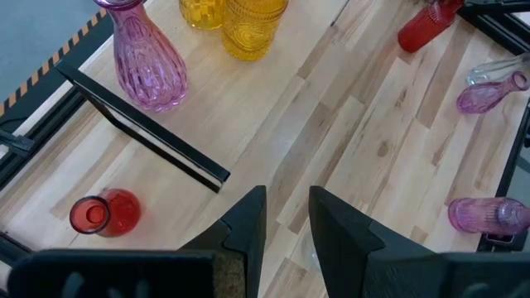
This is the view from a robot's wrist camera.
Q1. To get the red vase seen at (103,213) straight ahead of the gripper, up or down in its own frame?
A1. down

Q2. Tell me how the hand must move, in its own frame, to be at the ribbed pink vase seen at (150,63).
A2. 4.5 in left; 1.9 in up; 6.0 in forward

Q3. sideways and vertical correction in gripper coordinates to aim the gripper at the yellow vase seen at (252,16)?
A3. 1.0 in left; 3.6 in up

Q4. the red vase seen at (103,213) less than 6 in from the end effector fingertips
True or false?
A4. false

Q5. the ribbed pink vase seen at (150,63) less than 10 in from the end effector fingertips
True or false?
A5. true

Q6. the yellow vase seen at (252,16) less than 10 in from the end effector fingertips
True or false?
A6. true

